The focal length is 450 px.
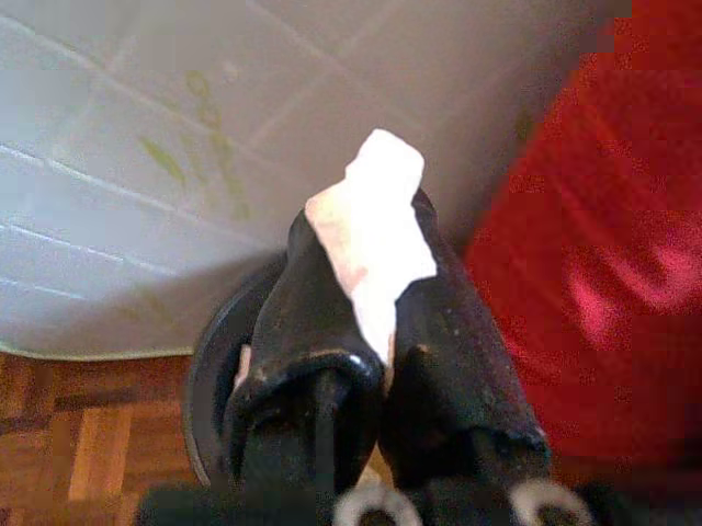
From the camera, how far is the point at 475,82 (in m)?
0.30

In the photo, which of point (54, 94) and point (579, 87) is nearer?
point (579, 87)

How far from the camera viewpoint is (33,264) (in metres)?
0.44

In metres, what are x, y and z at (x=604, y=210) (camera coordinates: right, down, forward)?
(0.145, -0.027, 0.244)

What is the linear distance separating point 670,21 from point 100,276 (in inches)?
20.01

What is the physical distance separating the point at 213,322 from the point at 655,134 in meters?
0.37

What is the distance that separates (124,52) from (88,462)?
2.088 ft

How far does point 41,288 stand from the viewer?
0.49 meters

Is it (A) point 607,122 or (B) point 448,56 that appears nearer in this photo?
(A) point 607,122

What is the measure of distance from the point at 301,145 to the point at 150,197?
0.456 ft

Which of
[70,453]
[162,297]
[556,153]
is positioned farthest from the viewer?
[70,453]

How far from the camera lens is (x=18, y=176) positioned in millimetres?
334

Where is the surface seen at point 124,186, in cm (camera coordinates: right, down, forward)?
(-17.8, -5.8, 35.5)

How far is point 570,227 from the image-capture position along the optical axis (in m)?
0.27

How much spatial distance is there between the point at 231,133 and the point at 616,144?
241 millimetres

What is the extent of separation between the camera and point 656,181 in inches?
8.39

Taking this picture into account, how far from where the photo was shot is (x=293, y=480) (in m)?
0.06

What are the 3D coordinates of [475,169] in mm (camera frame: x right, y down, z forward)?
(111, -76, 375)

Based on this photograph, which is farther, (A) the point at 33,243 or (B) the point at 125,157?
(A) the point at 33,243

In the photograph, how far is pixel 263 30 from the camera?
252 mm

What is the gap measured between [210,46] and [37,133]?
0.467 ft

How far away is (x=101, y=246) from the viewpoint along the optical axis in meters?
0.42

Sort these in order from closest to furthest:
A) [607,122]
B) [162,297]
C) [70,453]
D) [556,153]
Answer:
[607,122], [556,153], [162,297], [70,453]
